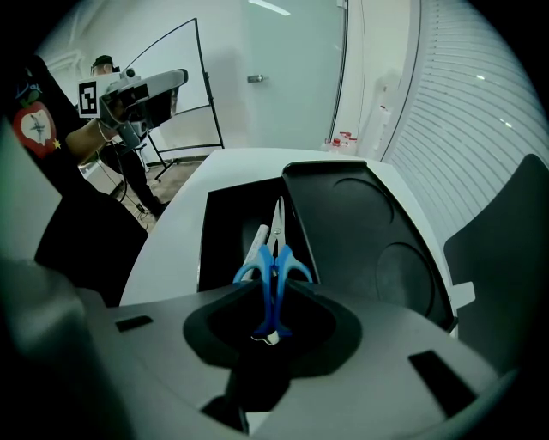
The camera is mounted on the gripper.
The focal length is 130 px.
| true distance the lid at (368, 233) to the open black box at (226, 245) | 7 inches. |
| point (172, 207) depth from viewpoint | 9 inches. |
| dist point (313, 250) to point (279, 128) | 59 inches. |
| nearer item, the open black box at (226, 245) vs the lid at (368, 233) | The lid. |
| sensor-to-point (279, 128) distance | 49 inches. |
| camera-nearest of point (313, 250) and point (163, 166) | Point (313, 250). |
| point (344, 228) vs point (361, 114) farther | Point (361, 114). |
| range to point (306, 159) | 13 inches. |
